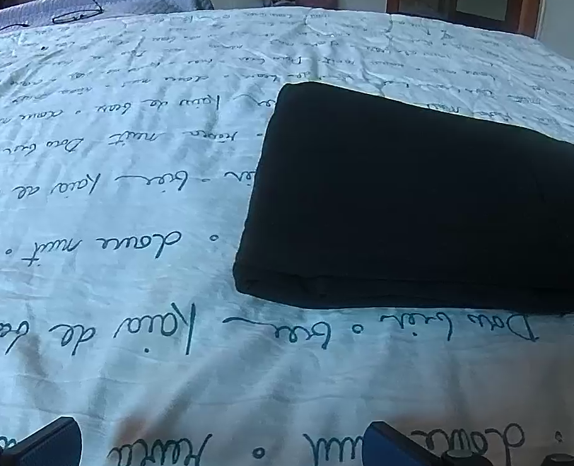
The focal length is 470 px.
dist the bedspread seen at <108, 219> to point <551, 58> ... 73cm
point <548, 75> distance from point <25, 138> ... 65cm
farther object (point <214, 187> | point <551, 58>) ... point <551, 58>
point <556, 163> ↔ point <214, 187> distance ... 23cm
